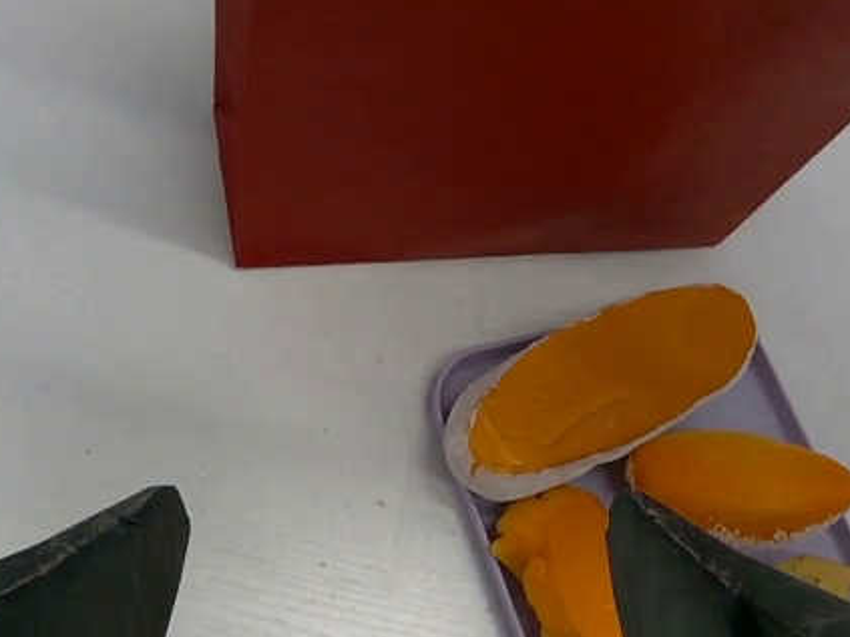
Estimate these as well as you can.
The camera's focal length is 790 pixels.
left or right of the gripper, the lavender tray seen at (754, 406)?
right
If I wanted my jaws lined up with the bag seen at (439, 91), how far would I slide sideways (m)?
0.011 to the right
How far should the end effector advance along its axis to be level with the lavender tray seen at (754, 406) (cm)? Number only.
23.2
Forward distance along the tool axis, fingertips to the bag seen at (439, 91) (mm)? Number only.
236
